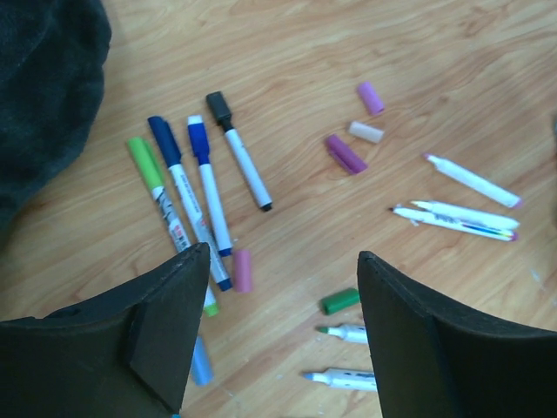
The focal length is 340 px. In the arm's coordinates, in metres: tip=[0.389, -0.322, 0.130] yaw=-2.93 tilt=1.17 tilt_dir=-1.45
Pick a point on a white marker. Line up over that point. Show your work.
White marker: pixel (493, 221)
Where the gripper would land: (250, 277)
Error right in the picture ≈ 0.223 m
Error up in the picture ≈ 0.061 m
Picture right, in the arm's axes = (cos(yaw), sin(yaw)) = (cos(-2.93), sin(-2.93)) = (-0.978, -0.210)
Picture up, in the arm's axes = (-sin(yaw), cos(yaw)) = (0.210, -0.978)
Move = error right × picture right + error up × picture up = 0.223 × (-0.978, -0.210) + 0.061 × (0.210, -0.978) = (-0.205, -0.106) m
Target = tip + move = (0.389, -0.322) + (-0.205, -0.106) = (0.184, -0.428) m
Distance to move = √((-0.205)² + (-0.106)²) = 0.231 m
Already lined up (within 0.02 m)? 0.231 ≥ 0.02, so no
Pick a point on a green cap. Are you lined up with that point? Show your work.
Green cap: pixel (142, 151)
Where the gripper would land: (250, 277)
Error right in the picture ≈ -0.087 m
Error up in the picture ≈ 0.086 m
Picture right, in the arm's axes = (cos(yaw), sin(yaw)) = (cos(-2.93), sin(-2.93)) = (-0.978, -0.210)
Picture up, in the arm's axes = (-sin(yaw), cos(yaw)) = (0.210, -0.978)
Move = error right × picture right + error up × picture up = -0.087 × (-0.978, -0.210) + 0.086 × (0.210, -0.978) = (0.103, -0.066) m
Target = tip + move = (0.389, -0.322) + (0.103, -0.066) = (0.492, -0.388) m
Distance to move = √(0.103² + (-0.066)²) = 0.122 m
Lined up (within 0.02 m)? 0.122 ≥ 0.02, so no
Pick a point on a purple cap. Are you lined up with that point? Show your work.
Purple cap: pixel (339, 150)
Where the gripper would land: (250, 277)
Error right in the picture ≈ 0.070 m
Error up in the picture ≈ 0.110 m
Picture right, in the arm's axes = (cos(yaw), sin(yaw)) = (cos(-2.93), sin(-2.93)) = (-0.978, -0.210)
Picture up, in the arm's axes = (-sin(yaw), cos(yaw)) = (0.210, -0.978)
Move = error right × picture right + error up × picture up = 0.070 × (-0.978, -0.210) + 0.110 × (0.210, -0.978) = (-0.045, -0.122) m
Target = tip + move = (0.389, -0.322) + (-0.045, -0.122) = (0.344, -0.444) m
Distance to move = √((-0.045)² + (-0.122)²) = 0.130 m
Lined up (within 0.02 m)? 0.130 ≥ 0.02, so no
